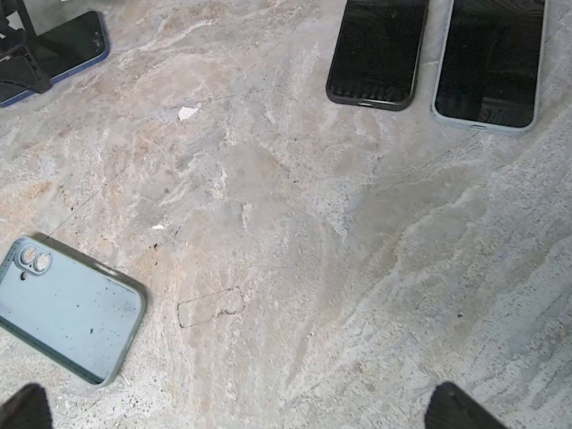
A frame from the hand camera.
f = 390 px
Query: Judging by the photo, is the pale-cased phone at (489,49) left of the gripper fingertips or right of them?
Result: right
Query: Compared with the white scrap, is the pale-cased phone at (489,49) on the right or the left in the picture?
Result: right
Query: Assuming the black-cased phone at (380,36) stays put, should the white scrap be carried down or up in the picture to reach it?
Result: up
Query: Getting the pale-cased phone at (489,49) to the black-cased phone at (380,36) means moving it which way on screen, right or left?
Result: left
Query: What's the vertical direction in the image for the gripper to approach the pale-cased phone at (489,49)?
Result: up
